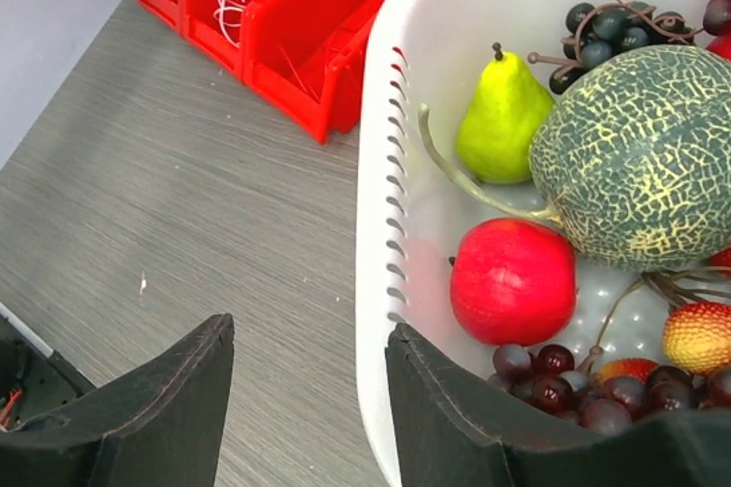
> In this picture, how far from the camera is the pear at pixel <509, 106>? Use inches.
12.6 inches
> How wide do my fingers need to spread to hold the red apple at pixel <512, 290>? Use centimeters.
6.6 centimeters
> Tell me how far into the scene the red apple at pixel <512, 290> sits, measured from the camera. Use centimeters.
28.1 centimeters
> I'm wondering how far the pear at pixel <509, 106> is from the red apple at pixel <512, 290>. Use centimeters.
11.8 centimeters
